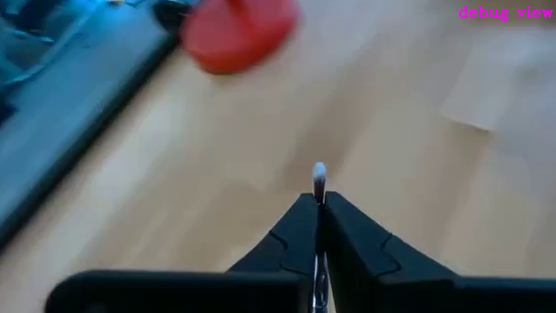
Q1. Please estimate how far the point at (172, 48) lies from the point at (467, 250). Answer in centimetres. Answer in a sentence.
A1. It comes to 41.8 cm.

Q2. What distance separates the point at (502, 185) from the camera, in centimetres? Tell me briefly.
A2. About 23.4 cm.

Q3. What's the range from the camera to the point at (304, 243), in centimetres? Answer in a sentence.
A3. The camera is 7.0 cm from the point at (304, 243).

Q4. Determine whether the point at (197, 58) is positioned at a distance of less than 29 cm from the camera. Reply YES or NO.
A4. NO

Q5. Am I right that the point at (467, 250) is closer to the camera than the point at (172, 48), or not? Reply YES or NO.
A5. YES

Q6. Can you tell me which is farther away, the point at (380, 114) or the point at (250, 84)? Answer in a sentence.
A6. The point at (250, 84), it's more distant.

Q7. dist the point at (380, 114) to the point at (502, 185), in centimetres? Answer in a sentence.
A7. I get 11.2 cm.

